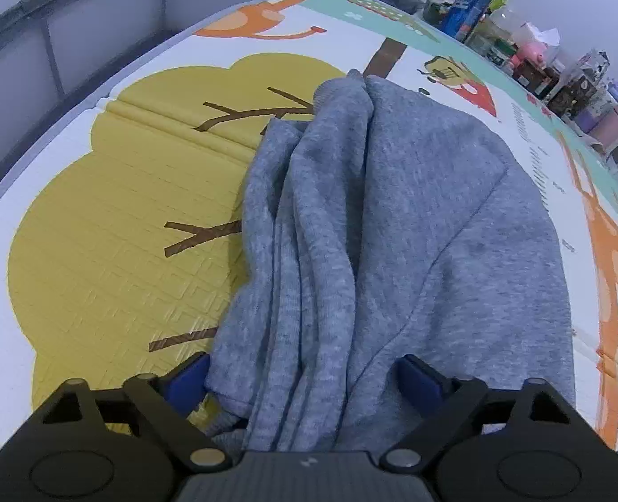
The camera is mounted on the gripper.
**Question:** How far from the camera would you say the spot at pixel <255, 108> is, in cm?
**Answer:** 26.6 cm.

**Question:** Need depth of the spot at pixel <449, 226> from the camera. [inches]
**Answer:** 7.0 in.

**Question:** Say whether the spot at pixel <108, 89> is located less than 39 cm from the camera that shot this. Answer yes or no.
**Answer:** Yes.

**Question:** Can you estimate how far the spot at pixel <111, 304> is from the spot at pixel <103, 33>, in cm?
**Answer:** 160.9 cm.

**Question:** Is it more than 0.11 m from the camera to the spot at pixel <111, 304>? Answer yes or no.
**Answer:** Yes.

